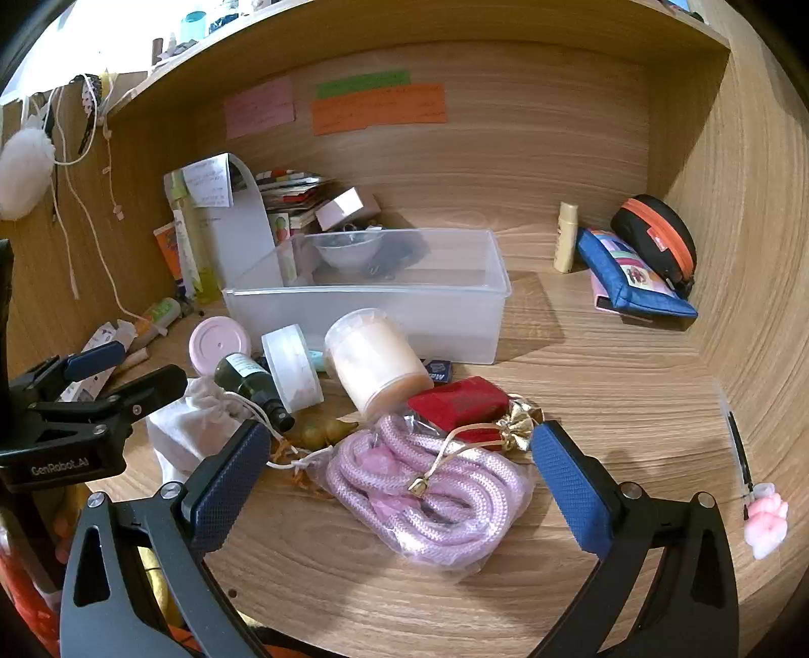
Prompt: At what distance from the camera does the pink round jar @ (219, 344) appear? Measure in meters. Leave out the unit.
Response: 0.250

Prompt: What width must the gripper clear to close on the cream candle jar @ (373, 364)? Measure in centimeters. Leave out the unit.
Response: 5.5

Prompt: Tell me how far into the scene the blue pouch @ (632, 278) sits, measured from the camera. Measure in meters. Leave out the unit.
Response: 0.261

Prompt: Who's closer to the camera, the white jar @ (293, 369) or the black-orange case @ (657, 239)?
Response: white jar

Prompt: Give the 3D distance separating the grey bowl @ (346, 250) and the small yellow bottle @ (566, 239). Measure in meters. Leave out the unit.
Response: 0.301

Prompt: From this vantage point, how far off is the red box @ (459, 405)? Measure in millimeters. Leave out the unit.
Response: 192

